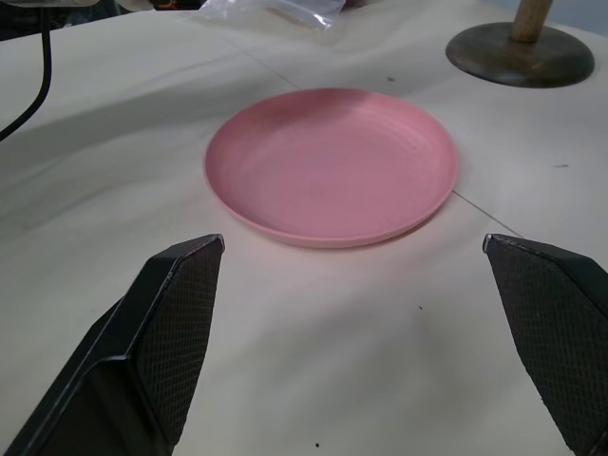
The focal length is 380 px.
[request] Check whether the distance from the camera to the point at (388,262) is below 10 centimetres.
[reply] no
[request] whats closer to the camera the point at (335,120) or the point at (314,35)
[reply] point at (335,120)
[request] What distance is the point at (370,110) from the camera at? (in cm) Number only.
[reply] 35.6
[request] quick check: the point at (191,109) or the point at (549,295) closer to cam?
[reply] point at (549,295)
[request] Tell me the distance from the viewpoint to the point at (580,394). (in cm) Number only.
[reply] 6.7
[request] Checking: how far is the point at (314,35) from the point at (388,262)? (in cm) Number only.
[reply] 40.7
